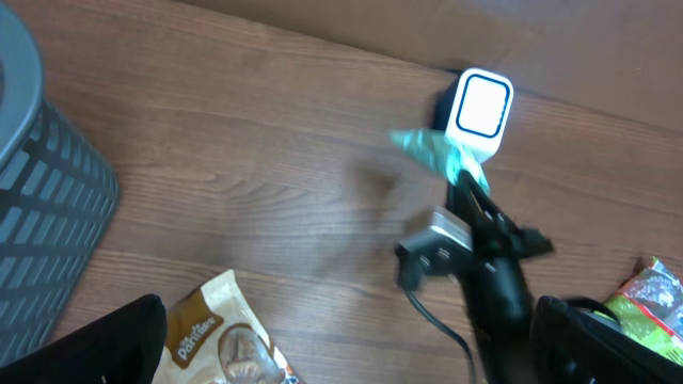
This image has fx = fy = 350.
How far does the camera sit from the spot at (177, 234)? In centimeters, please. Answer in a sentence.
In this image, the depth of the spot at (177, 234) is roughly 46.0 centimeters.
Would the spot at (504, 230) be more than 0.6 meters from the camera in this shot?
Nope
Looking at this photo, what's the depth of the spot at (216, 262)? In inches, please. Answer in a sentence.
From the viewpoint of this photo, the spot at (216, 262) is 18.2 inches away.
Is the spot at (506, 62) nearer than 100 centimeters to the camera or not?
Yep
